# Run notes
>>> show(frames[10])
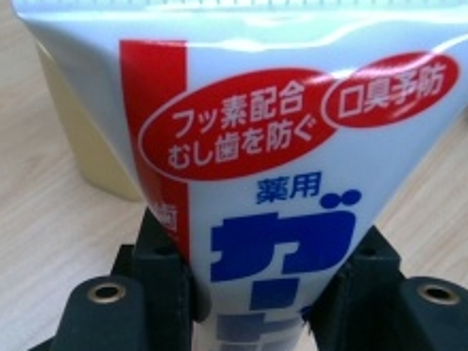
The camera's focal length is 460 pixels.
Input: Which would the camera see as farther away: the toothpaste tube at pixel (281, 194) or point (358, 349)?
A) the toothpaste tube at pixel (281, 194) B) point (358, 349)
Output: B) point (358, 349)
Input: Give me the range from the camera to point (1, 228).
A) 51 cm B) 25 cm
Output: B) 25 cm
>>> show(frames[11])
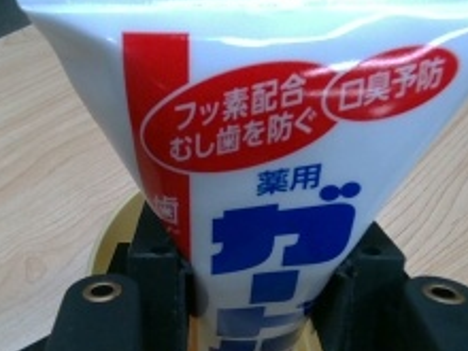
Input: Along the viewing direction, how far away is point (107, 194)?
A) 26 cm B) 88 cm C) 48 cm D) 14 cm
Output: A) 26 cm
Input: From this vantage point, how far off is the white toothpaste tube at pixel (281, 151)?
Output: 6 cm
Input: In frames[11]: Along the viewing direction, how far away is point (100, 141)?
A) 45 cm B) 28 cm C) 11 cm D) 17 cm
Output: B) 28 cm
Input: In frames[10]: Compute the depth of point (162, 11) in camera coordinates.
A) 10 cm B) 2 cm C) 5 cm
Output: C) 5 cm
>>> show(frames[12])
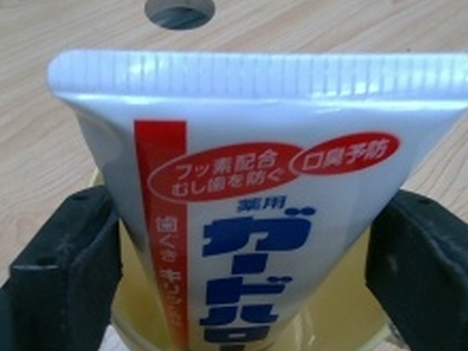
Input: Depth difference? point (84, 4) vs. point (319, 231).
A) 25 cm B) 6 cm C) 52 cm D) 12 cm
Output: A) 25 cm
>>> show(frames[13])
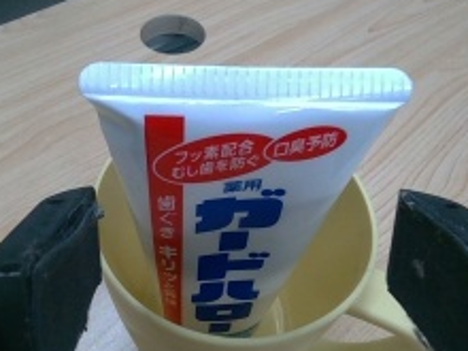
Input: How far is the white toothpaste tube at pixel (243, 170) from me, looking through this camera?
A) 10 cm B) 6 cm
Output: A) 10 cm
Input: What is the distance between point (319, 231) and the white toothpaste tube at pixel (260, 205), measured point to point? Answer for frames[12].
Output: 1 cm
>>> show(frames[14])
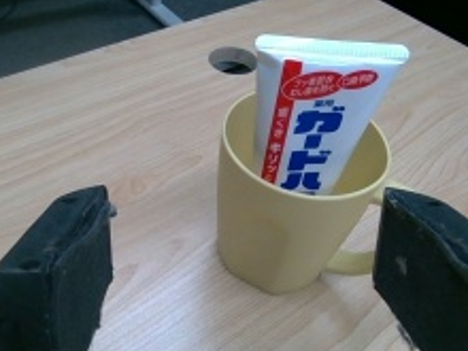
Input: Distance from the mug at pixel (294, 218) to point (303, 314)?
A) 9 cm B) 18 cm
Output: A) 9 cm
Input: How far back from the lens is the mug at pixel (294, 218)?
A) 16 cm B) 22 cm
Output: B) 22 cm
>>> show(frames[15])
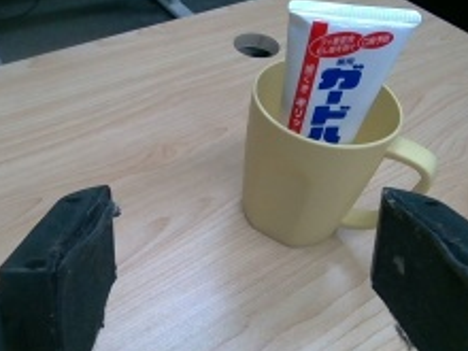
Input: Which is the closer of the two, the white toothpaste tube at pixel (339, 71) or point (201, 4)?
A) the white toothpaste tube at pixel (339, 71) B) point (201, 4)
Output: A) the white toothpaste tube at pixel (339, 71)
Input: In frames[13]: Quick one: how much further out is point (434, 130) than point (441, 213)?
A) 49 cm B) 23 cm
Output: B) 23 cm
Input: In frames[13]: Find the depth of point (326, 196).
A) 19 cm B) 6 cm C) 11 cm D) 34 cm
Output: C) 11 cm
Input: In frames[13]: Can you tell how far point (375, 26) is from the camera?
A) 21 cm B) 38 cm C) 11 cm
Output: B) 38 cm
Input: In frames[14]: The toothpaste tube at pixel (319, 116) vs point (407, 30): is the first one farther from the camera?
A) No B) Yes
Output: A) No
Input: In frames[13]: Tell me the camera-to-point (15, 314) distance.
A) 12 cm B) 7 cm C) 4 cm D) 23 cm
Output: B) 7 cm
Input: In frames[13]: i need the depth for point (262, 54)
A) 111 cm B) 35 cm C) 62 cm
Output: B) 35 cm
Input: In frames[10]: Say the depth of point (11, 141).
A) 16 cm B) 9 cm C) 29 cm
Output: C) 29 cm
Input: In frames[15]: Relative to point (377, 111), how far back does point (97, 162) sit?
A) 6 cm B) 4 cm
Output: A) 6 cm
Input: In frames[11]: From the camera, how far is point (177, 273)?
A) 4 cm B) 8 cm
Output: B) 8 cm
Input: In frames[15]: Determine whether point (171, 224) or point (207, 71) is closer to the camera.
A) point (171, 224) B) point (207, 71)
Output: A) point (171, 224)
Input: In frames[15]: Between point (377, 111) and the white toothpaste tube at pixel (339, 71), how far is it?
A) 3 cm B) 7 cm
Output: B) 7 cm
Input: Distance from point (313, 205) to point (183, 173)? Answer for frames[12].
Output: 2 cm
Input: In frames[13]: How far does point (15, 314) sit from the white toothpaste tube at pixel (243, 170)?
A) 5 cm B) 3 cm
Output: A) 5 cm
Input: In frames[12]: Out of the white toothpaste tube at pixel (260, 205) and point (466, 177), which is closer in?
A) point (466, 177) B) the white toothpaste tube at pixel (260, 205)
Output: B) the white toothpaste tube at pixel (260, 205)
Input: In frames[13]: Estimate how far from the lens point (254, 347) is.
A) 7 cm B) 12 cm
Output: B) 12 cm
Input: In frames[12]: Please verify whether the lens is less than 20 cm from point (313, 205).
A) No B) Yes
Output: B) Yes
